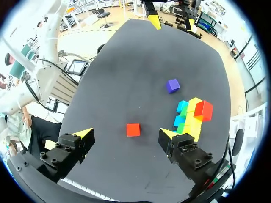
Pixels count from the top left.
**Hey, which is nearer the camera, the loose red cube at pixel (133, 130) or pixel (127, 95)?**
the loose red cube at pixel (133, 130)

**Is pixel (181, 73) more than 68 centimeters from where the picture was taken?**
no

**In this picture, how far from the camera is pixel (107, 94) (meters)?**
0.264 meters

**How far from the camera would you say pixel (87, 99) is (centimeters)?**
26.3 centimeters

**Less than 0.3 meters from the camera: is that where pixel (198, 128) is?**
yes

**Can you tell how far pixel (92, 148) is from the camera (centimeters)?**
21.7 centimeters

